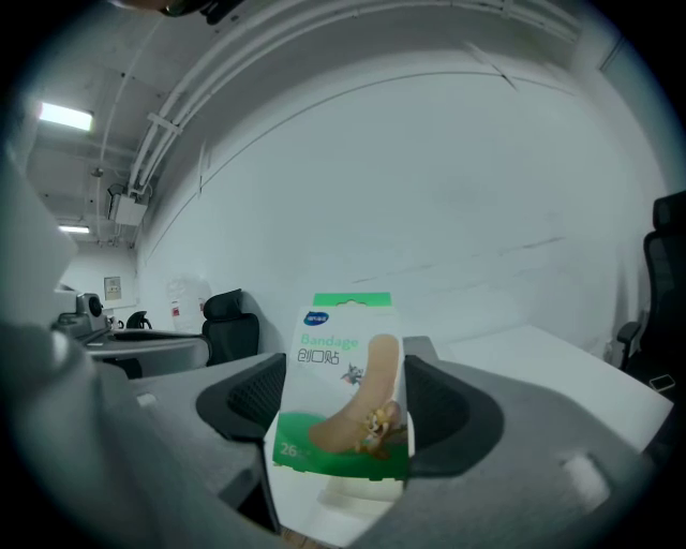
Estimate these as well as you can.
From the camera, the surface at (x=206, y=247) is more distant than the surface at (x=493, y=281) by 532 mm.
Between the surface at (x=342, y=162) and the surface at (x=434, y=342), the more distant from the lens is the surface at (x=342, y=162).
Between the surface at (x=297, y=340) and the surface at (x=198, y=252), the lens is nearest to the surface at (x=297, y=340).
